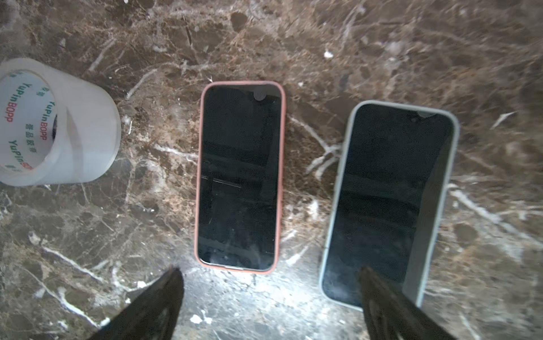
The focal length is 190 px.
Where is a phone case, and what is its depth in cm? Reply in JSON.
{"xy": [244, 82], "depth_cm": 16.3}
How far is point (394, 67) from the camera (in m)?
0.15
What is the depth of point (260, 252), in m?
0.16
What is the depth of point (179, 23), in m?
0.18
